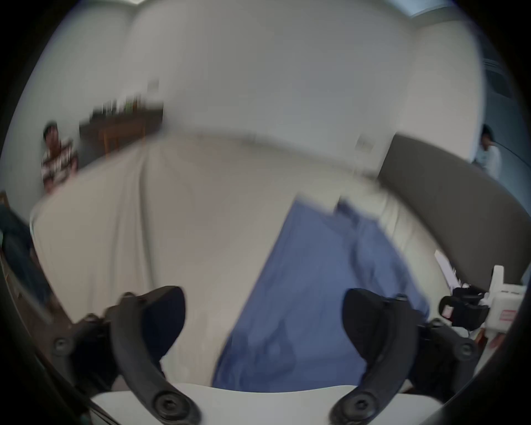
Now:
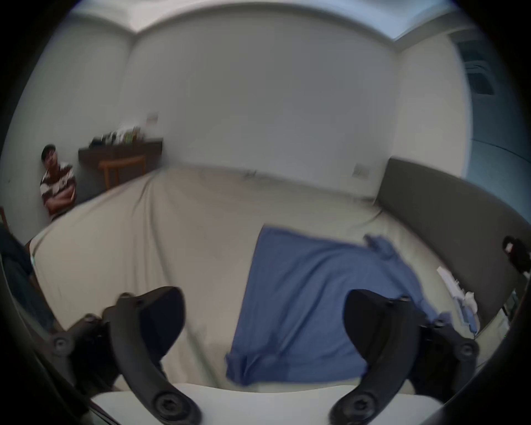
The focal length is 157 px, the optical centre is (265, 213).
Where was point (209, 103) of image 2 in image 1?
[211, 69]
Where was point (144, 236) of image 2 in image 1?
[133, 186]
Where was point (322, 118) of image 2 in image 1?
[327, 86]
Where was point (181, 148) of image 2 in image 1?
[182, 113]
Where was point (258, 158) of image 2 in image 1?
[258, 122]
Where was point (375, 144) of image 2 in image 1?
[381, 117]
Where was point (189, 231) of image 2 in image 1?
[176, 180]
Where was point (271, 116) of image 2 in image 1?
[273, 81]
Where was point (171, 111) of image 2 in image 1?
[172, 78]
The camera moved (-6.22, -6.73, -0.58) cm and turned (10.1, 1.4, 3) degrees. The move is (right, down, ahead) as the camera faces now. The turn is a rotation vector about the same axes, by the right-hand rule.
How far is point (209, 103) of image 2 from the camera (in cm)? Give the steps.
In image 1: (211, 69)
Lens distortion: too large to triangulate
Estimated depth ≈ 114.5 cm
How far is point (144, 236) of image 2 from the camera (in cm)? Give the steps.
In image 1: (133, 186)
Lens distortion: too large to triangulate
Estimated depth ≈ 37.0 cm
